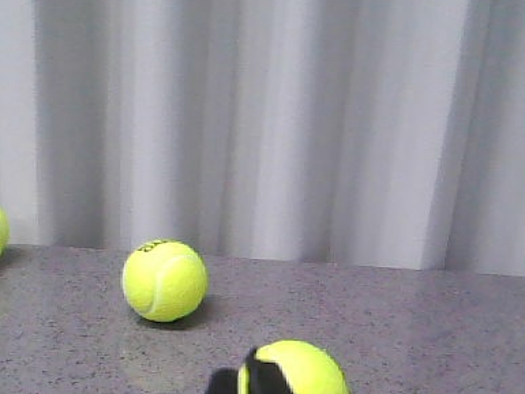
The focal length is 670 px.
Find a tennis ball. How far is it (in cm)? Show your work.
Pixel: (164, 280)
Endpoints: (122, 280), (206, 280)
Size in the image = 206 − 122 = 84 px
Physical size ≈ 6.7 cm
Depth = focal length × physical size ÷ size in the image = 670 × 6.7 ÷ 84 = 53.4 cm
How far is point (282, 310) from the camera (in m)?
0.585
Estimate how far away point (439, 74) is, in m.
0.635
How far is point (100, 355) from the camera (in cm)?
49.1
